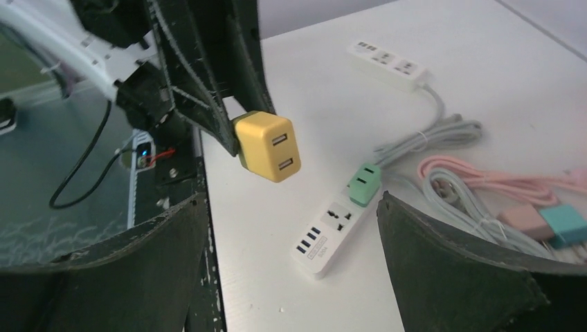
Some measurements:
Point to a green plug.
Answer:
<363, 182>
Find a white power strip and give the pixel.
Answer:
<331, 234>
